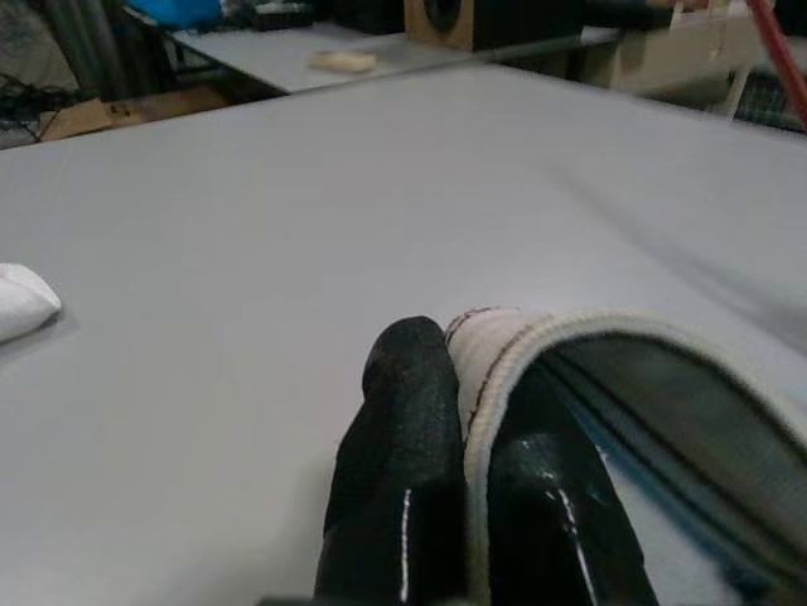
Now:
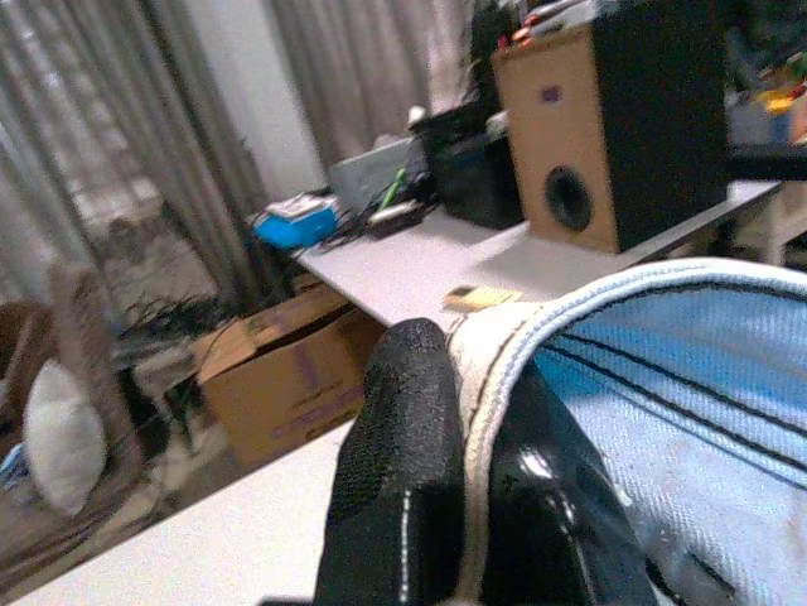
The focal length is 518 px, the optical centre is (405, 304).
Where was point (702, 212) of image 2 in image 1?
[554, 39]
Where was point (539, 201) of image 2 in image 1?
[417, 1]
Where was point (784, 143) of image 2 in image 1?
out of view
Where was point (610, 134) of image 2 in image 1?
out of view
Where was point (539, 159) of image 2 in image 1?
out of view
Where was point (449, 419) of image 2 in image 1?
on the gripper
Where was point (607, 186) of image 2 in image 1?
out of view
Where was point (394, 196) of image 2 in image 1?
out of view
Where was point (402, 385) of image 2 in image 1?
on the gripper
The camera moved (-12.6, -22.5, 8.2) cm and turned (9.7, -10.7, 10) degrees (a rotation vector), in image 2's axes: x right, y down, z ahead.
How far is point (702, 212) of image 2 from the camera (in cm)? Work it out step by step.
Match in image 1: (554, 39)
Lens distortion: small
Corrected for the turn = (554, 39) rotated by (-9.7, 10.7, -10) degrees = (608, 100)
Parallax in y = 100 - 212 = -112 px
Pixels from centre = 100 - 304 = -204 px
Depth = (focal length × move down - pixels from centre × move ahead) / parallax = (518 × (-22.5) - (-204) × 8.2) / (-112) = (-11655 - (-1672.8)) / (-112) = -9982.2 / (-112) = 89.1 cm
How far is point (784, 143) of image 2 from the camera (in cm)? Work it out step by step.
Match in image 1: out of view, so can't triangulate
Estimated depth ≈ 91.4 cm
